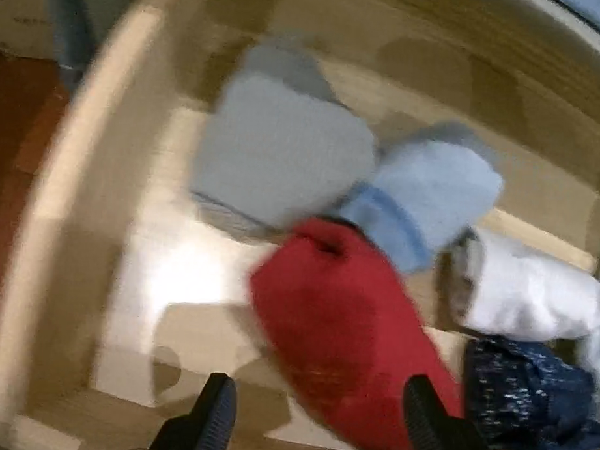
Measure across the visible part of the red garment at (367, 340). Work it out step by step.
Real size ≈ 6.0 cm
Endpoints: (291, 383), (417, 313)
Apparent size = sqrt((417 - 291)^2 + (383 - 313)^2) = 144 px
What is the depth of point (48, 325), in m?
0.116
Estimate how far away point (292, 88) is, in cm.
16.9
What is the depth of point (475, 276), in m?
0.173
